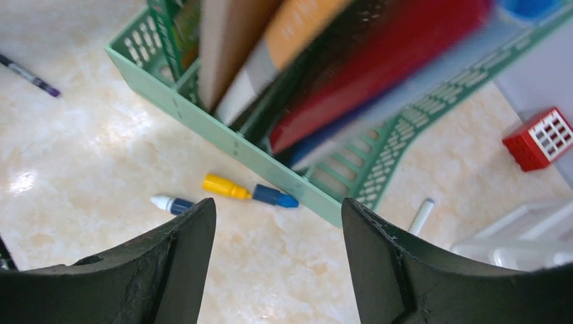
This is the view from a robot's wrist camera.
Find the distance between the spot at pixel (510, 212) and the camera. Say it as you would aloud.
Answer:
Forty-three centimetres.
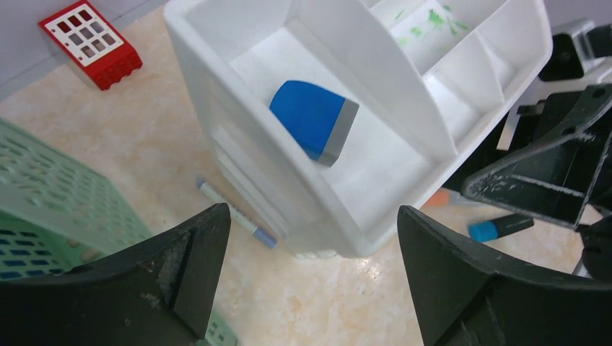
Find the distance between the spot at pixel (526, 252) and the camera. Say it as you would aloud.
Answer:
Forty-five centimetres.
